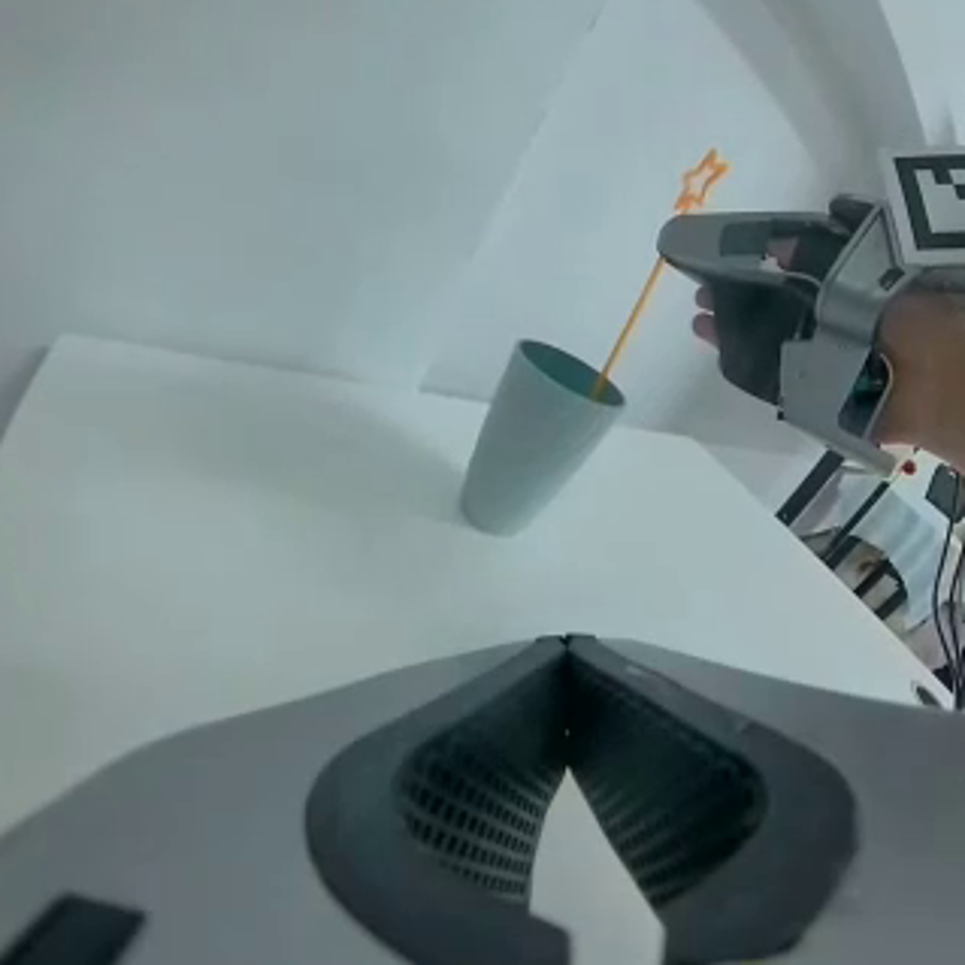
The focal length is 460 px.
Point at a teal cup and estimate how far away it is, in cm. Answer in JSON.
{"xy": [543, 434], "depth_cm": 27.3}
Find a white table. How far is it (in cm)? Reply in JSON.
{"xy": [186, 530], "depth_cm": 19.1}
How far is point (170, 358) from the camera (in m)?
0.282
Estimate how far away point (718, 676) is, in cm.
8.2
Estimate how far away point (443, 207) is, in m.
0.336
